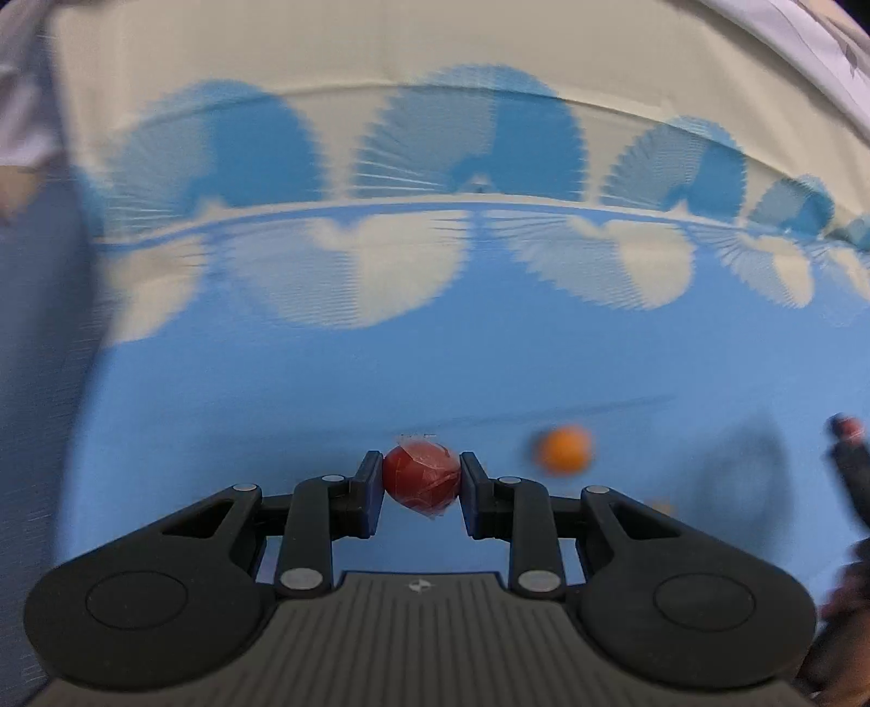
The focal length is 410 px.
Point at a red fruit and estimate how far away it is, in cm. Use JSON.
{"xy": [421, 472], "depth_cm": 12.9}
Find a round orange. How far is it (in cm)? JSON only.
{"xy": [566, 450], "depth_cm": 27.2}
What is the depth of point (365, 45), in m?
0.30
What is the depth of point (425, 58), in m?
0.31
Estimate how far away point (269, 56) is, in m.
0.29
